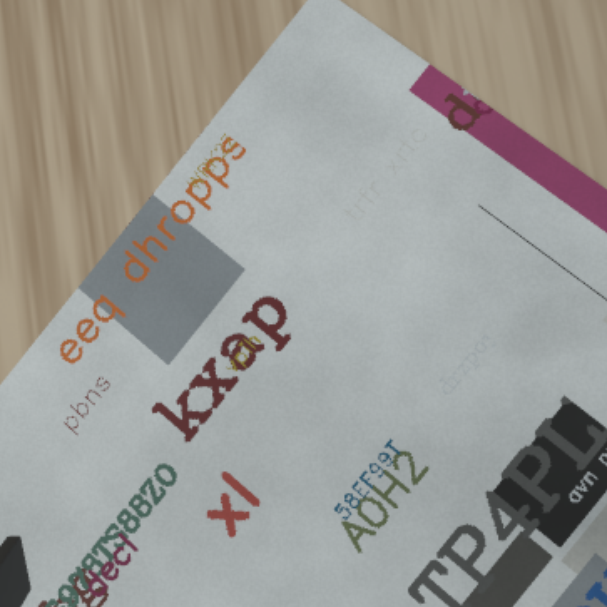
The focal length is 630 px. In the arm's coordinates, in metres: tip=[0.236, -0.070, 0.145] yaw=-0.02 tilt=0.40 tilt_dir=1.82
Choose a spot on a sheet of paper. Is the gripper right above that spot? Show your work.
Sheet of paper: at (382, 410)
Where the gripper would land: (343, 494)
Error right in the image: about 0.011 m
Error up in the image: about 0.020 m
Image right, in the arm's axes = (cos(yaw), sin(yaw)) = (cos(-0.02), sin(-0.02)) = (1.000, -0.020)
Image up, in the arm's axes = (-sin(yaw), cos(yaw)) = (0.020, 1.000)
Move = error right * image right + error up * image up = 0.011 * (1.000, -0.020) + 0.020 * (0.020, 1.000) = (0.011, 0.020) m
New position = tip + move = (0.236, -0.070) + (0.011, 0.020) = (0.247, -0.050) m
Length of the move = sqrt(0.011^2 + 0.020^2) = 0.023 m
Lined up (within 0.02 m)? 0.023 >= 0.02, so no
